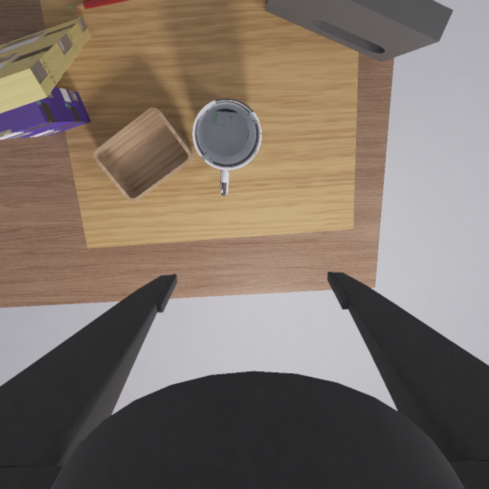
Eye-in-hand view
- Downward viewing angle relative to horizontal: 72 degrees
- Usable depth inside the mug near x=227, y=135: 9.2 centimetres
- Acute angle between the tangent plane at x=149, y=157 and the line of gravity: 90 degrees
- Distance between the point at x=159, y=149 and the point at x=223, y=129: 9.4 centimetres
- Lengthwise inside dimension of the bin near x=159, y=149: 10.0 centimetres
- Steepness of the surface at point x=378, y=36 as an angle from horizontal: 90 degrees
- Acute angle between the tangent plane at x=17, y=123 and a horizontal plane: 0 degrees
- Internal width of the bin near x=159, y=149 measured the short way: 7.5 centimetres
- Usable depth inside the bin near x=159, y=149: 3.5 centimetres
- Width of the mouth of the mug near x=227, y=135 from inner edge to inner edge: 7.8 centimetres
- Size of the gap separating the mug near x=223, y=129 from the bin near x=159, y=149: 1.4 centimetres
